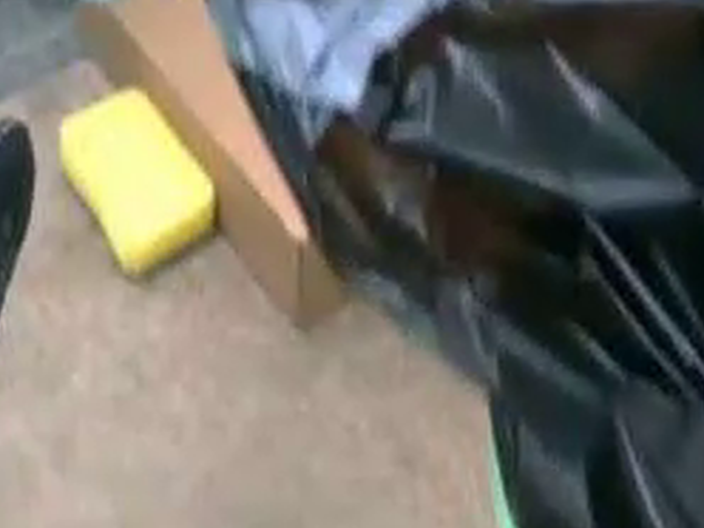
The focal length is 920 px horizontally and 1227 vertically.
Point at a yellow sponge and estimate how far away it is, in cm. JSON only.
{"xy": [132, 168], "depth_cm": 62.1}
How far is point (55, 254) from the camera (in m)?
0.610
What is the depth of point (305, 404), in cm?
54.9
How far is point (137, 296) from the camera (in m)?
0.591
